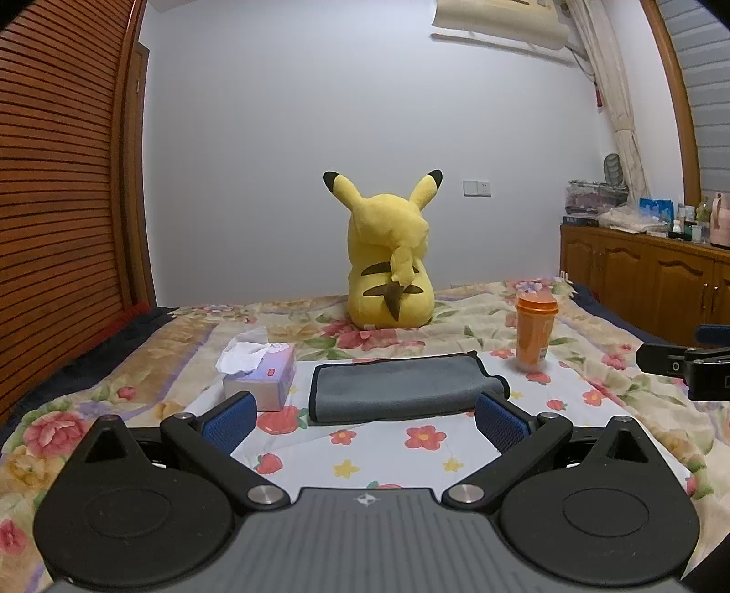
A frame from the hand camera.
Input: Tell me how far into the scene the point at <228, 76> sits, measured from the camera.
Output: It's about 148 cm away.
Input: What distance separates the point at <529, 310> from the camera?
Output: 55 cm or so.
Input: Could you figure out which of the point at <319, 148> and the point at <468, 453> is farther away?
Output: It would be the point at <319, 148>.
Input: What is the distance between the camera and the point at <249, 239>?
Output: Close to 179 cm.
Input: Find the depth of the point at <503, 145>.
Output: Estimated at 172 cm.
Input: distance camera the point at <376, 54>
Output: I'd estimate 153 cm.
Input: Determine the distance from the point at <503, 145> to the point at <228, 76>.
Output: ~168 cm
